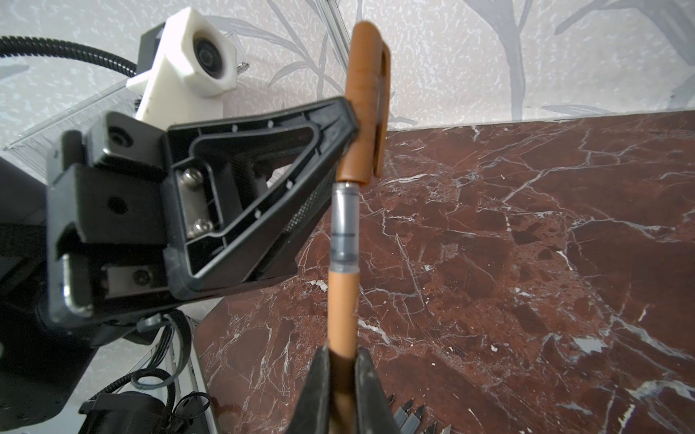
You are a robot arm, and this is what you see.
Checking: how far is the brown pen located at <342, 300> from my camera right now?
3.2 inches
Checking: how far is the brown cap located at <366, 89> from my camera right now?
3.5 inches
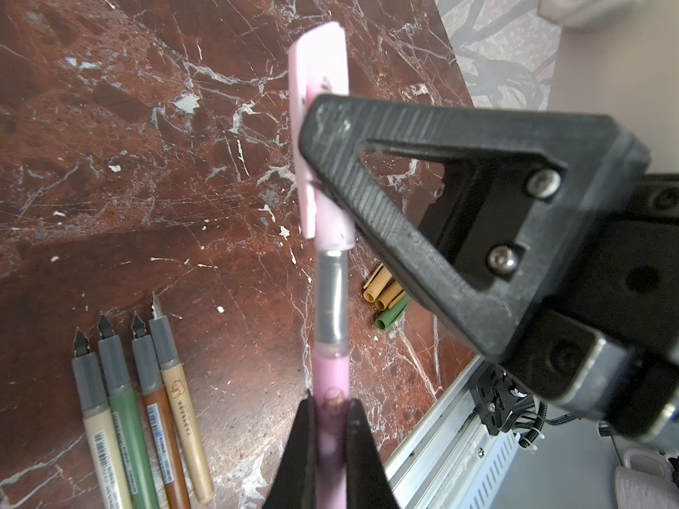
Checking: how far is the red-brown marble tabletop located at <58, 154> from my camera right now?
6.8 inches
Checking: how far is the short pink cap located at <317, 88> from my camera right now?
3.0 inches
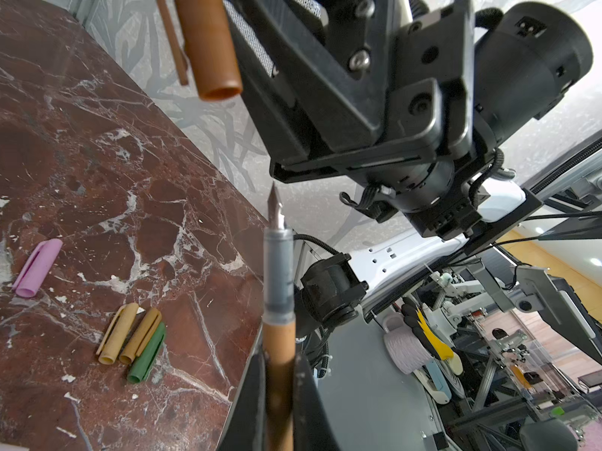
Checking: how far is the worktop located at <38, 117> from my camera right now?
12.2 inches
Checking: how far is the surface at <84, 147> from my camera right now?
13.4 inches
